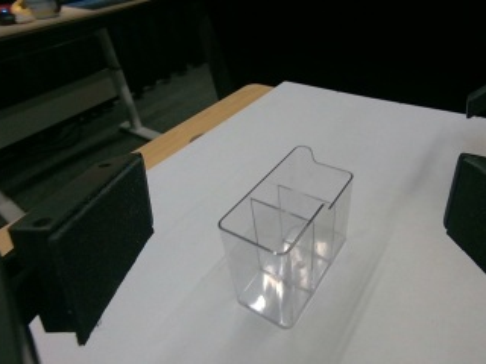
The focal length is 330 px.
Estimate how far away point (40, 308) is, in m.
0.062
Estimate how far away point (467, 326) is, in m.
0.278
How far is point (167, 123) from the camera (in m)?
2.100
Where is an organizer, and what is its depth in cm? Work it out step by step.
Pixel: (283, 228)
Endpoints: (239, 303), (323, 164)
Size in the image = √((323 − 239)² + (303 − 164)²) = 162 px
Actual size ≈ 15.5 cm
Distance = focal length × actual size ÷ size in the image = 330 × 15.5 ÷ 162 = 31.6 cm
